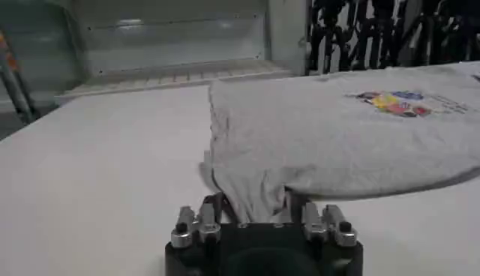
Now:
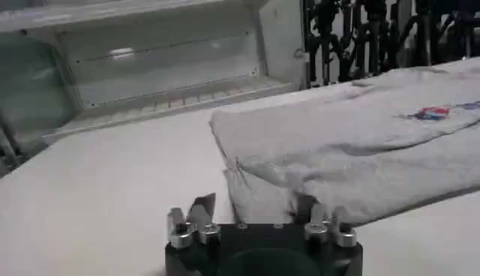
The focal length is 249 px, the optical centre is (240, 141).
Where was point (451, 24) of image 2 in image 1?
[456, 28]
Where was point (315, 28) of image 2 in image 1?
[321, 19]
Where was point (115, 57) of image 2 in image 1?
[126, 27]
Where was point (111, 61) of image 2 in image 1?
[121, 30]
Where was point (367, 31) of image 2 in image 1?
[372, 27]
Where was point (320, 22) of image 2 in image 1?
[327, 13]
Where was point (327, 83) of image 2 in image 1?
[326, 72]
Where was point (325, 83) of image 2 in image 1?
[324, 72]
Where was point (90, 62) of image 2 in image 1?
[101, 30]
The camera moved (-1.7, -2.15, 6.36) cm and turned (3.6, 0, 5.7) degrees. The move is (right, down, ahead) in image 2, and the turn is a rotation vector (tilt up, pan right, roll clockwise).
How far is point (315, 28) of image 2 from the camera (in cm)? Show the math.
In image 1: (321, 19)
Lens distortion: small
With the camera's turn undone = (321, 19) rotated by (-3.6, 0, -5.7) degrees = (307, 31)
Shift in x = 307 − 315 = -8 px, too small to triangulate
Depth by eye ≈ 112.5 cm
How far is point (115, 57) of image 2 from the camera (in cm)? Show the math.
In image 1: (126, 27)
Lens distortion: small
With the camera's turn undone = (126, 27) rotated by (-3.6, 0, -5.7) degrees = (119, 57)
Shift in x = 119 − 115 = 4 px, too small to triangulate
Depth by eye ≈ 113.1 cm
